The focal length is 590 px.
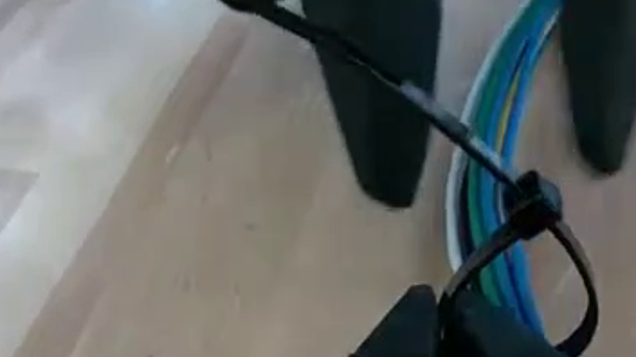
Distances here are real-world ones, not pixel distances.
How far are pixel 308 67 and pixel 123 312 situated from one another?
0.086 meters

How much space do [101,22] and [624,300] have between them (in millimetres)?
200

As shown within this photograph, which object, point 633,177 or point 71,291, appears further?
point 71,291

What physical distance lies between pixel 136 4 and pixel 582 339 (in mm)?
194

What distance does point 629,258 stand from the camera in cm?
11.2

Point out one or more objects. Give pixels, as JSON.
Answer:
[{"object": "black zip tie", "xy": [526, 226]}]

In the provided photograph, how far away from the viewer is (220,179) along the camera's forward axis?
0.526ft

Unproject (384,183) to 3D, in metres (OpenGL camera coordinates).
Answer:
(0.012, -0.001, -0.105)

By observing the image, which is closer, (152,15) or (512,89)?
(512,89)

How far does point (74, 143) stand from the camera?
0.188 meters

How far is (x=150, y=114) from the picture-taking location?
0.186 metres

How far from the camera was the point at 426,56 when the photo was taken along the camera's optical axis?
0.118 meters

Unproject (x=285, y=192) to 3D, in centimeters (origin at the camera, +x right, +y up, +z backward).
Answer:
(-0.8, -0.4, -15.1)

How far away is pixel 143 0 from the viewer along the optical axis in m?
0.228

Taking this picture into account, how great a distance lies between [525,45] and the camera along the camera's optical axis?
14.9 centimetres

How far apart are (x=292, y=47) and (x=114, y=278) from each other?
0.086 metres

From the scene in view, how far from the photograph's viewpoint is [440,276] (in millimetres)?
123

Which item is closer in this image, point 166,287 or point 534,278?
point 534,278
